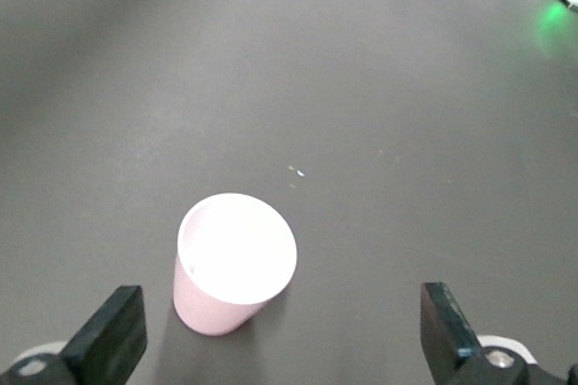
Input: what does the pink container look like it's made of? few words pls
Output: paper or plastic, hard to tell
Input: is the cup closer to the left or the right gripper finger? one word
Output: left
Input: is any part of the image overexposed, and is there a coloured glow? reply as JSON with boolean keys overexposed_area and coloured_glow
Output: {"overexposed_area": true, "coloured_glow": true}
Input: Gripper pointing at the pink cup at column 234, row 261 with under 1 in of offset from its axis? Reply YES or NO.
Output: NO.
